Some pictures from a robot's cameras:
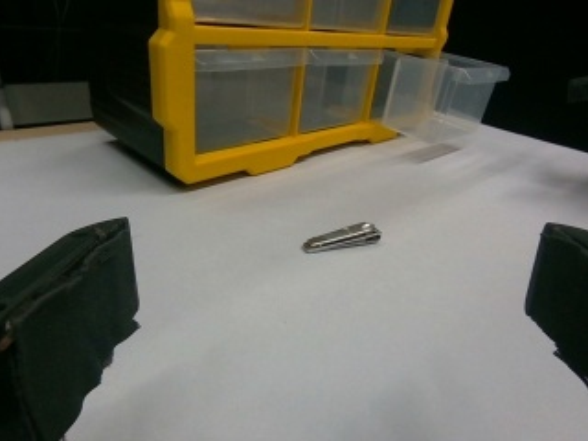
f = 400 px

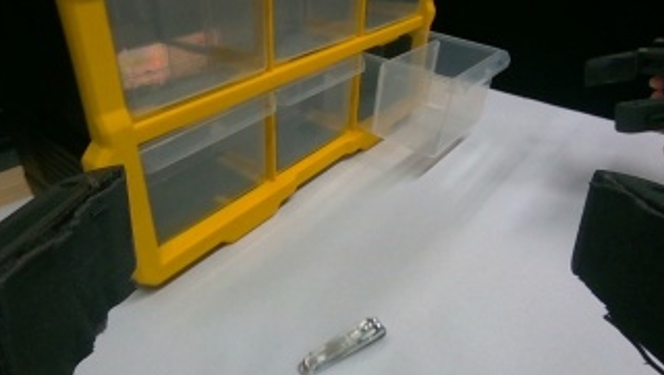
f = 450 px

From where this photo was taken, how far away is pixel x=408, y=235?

Roughly 368mm.

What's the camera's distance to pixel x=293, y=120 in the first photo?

Roughly 384mm.

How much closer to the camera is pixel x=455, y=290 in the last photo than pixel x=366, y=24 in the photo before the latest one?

87mm.

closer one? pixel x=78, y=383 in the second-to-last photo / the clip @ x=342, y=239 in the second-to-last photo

Pixel x=78, y=383 in the second-to-last photo.

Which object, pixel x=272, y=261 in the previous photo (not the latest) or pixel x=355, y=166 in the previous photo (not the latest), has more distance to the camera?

Pixel x=355, y=166 in the previous photo (not the latest).

